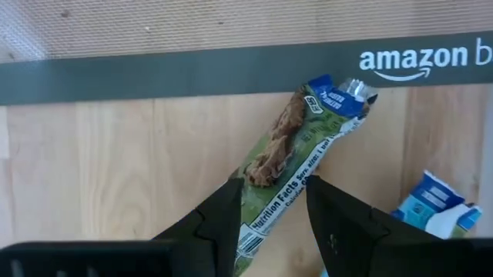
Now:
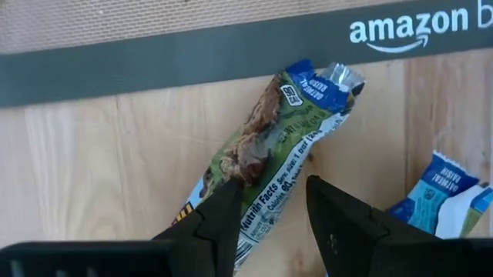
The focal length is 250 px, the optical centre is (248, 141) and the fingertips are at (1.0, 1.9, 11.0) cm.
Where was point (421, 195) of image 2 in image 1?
[411, 209]
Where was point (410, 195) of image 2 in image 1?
[401, 208]
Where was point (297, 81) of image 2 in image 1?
[318, 93]
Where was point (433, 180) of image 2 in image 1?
[422, 196]
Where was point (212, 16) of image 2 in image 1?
[241, 38]
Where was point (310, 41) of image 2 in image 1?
[325, 64]
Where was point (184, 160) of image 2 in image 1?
[206, 159]
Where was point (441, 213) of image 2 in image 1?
[428, 226]
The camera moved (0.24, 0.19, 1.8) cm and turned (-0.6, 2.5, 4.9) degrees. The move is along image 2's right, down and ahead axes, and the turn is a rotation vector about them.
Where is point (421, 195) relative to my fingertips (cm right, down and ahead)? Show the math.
Match in image 1: (411, 209)
Lens distortion: small
With the camera's turn undone = (411, 209) rotated by (0.6, -2.5, -4.9) degrees = (400, 191)
Disparity in x = 400 − 421 = -21 px
Pixels from centre = 400 − 248 = 152 px
Depth = (focal length × move right − pixels from centre × move ahead) ÷ disparity = (250 × 0.24 − 152 × 1.8) ÷ (-21) = (60 − 273.6) ÷ (-21) = -213.6 ÷ (-21) = 10.2 cm
Right of the camera ≈ 7.2 cm
Down from the camera ≈ 2.3 cm
From the fingertips = (right, down, depth) − fingertips = (7.2, 2.3, 10.2) − (1.0, 1.9, 11.0) = (6.2, 0.4, -0.8) cm
Between the fingers? no
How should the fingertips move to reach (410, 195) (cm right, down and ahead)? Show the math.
Match in image 1: (401, 208)
Lens distortion: small
With the camera's turn undone = (401, 208) rotated by (0.6, -2.5, -4.9) degrees = (391, 191)
Disparity in x = 391 − 410 = -19 px
Pixels from centre = 391 − 248 = 143 px
Depth = (focal length × move right − pixels from centre × move ahead) ÷ disparity = (250 × 0.24 − 143 × 1.8) ÷ (-19) = (60 − 257.4) ÷ (-19) = -197.4 ÷ (-19) = 10.4 cm
Right of the camera = (x − centre x) × depth ÷ focal length = (410 − 248) × 10.4 ÷ 250 = 6.7 cm
Down from the camera = (y − centre y) × depth ÷ focal length = (195 − 141) × 10.4 ÷ 250 = 2.2 cm
From the fingertips = (right, down, depth) − fingertips = (6.7, 2.2, 10.4) − (1.0, 1.9, 11.0) = (5.7, 0.3, -0.6) cm
Between the fingers? no
